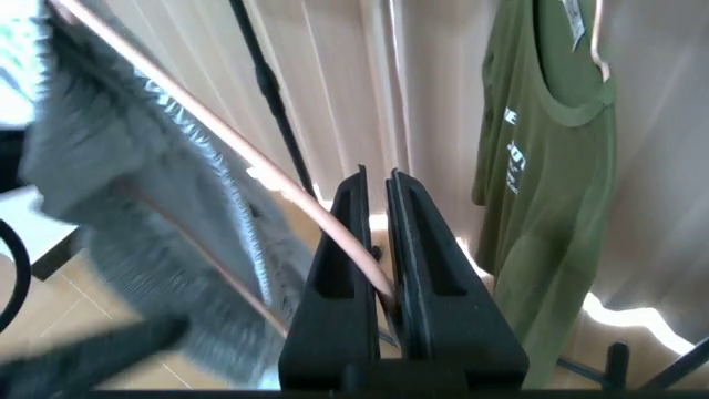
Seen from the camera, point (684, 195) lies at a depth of 68.7 cm.
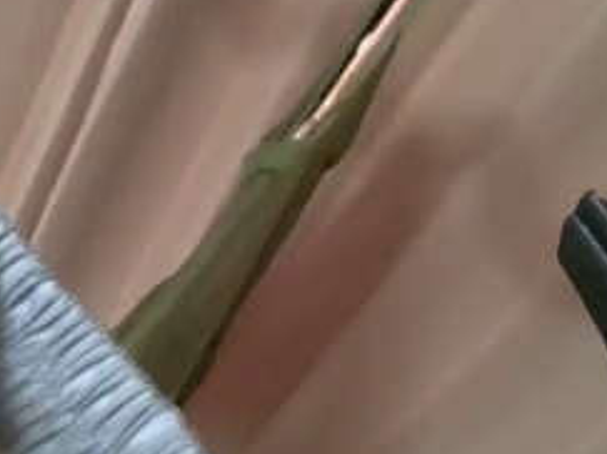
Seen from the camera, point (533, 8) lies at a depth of 65.5 cm.
